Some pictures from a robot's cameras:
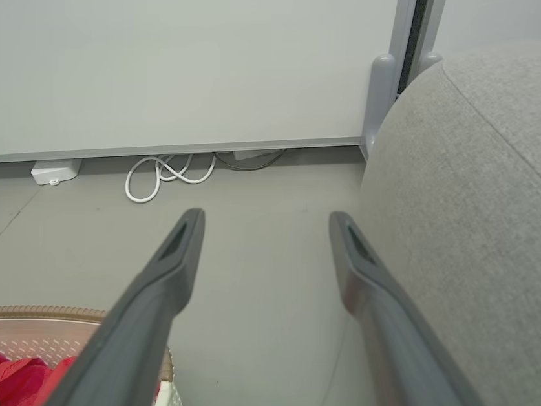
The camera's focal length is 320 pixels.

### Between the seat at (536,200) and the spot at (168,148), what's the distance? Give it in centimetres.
Roughly 64.8cm.

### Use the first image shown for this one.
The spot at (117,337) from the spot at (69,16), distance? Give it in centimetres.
Straight line: 62.8cm.

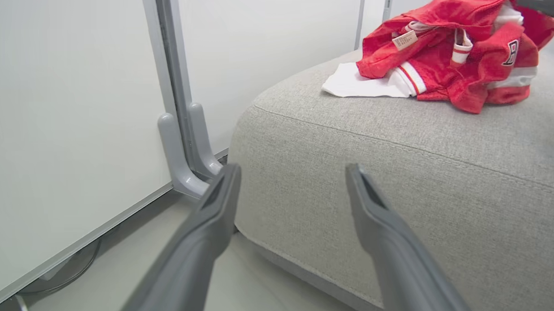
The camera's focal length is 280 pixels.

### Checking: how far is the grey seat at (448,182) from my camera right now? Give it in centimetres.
The grey seat at (448,182) sits about 25.4cm away.

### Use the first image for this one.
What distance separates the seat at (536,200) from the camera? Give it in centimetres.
Depth: 14.5cm.

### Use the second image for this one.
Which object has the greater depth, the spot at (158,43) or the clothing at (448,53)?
The spot at (158,43), I'd say.

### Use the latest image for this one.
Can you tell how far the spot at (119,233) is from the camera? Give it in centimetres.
Its depth is about 65.2cm.

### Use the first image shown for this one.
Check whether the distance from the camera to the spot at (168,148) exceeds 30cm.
Yes.

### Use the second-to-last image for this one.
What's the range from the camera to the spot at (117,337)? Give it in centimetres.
6.4cm from the camera.

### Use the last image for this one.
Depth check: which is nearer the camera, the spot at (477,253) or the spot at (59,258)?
Looks like the spot at (477,253).

